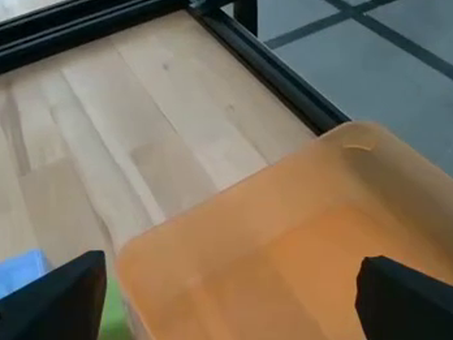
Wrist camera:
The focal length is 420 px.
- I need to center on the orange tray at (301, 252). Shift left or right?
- right
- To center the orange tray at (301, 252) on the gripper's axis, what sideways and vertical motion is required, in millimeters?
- right 63 millimeters / down 82 millimeters
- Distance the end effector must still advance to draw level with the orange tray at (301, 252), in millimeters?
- roughly 163 millimeters
